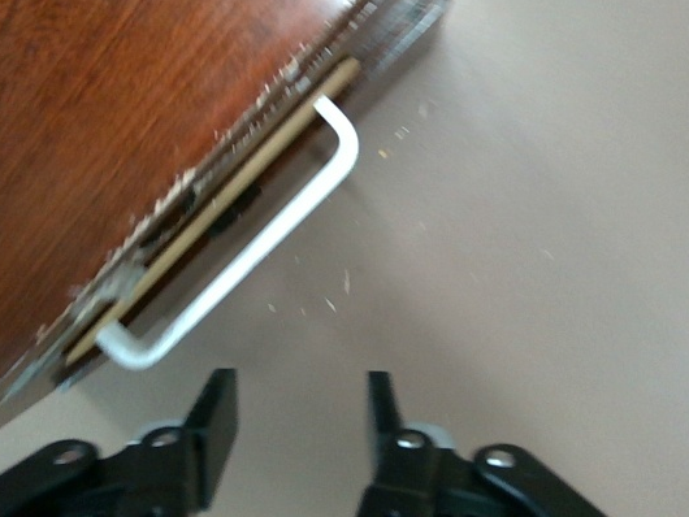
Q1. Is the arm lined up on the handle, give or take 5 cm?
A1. no

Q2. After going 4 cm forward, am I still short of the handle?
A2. yes

